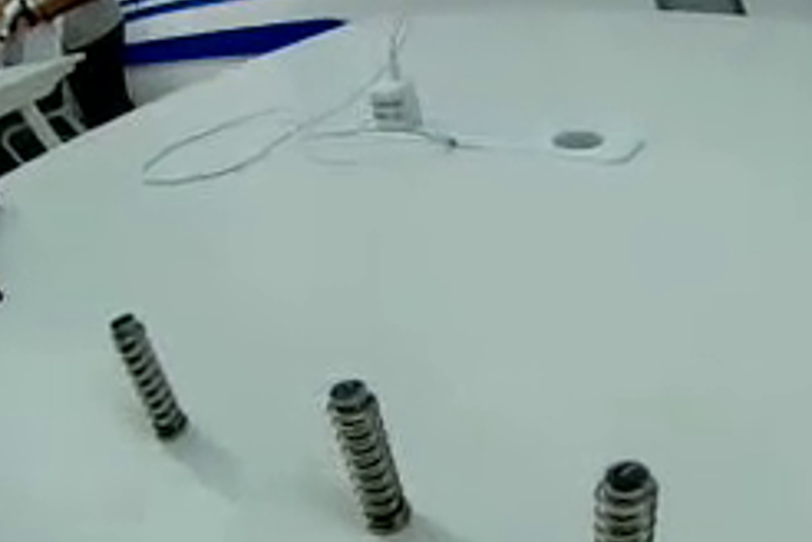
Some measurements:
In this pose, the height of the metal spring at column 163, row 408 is 6 centimeters.
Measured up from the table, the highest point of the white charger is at 4 centimeters.
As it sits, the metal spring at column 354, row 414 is 6 centimeters tall.
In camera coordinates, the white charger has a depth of 57 centimeters.
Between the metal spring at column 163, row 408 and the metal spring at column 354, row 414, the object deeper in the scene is the metal spring at column 163, row 408.
